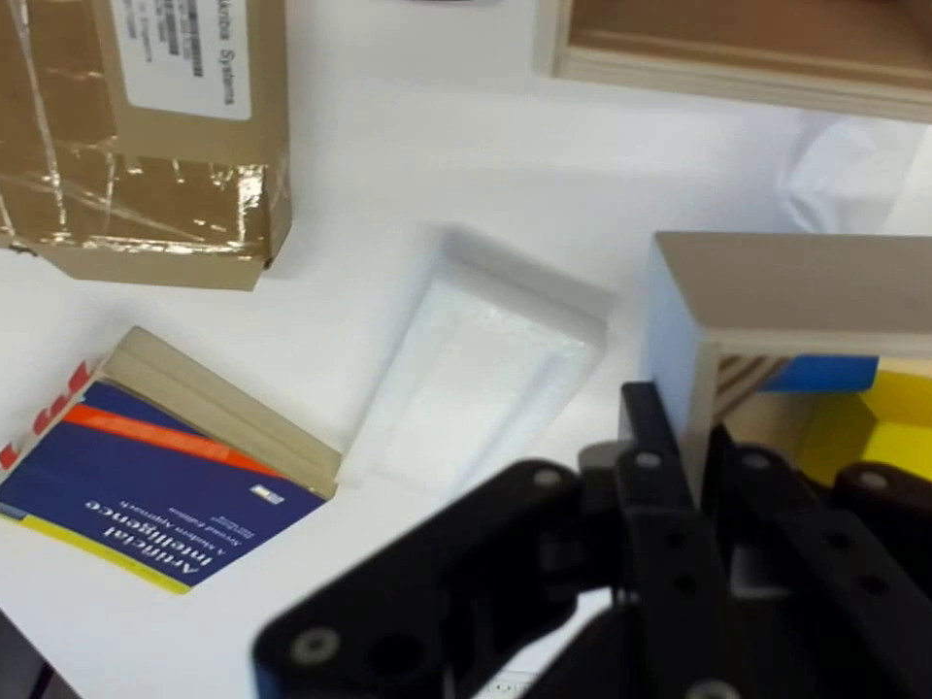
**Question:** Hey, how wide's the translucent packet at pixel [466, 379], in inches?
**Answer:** 4.6

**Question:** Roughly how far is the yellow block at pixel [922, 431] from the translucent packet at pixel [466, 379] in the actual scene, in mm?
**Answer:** 339

